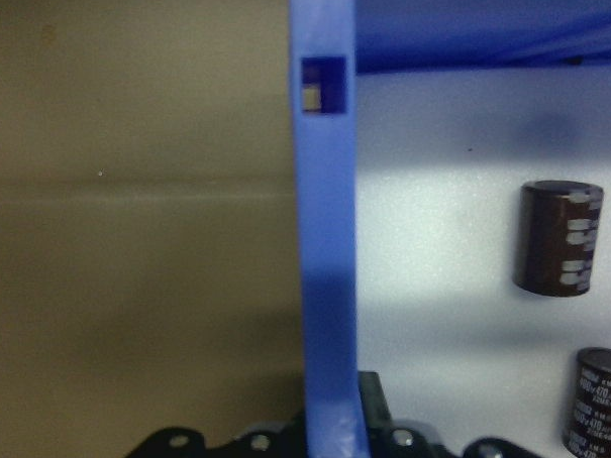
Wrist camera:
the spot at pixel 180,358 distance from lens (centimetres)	27
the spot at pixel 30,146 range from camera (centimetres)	24
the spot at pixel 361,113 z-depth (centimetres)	23
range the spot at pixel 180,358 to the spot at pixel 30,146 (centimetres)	14
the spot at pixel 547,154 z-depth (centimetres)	24
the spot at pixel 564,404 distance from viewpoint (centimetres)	27
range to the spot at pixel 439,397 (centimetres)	27
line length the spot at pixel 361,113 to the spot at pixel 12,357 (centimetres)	23
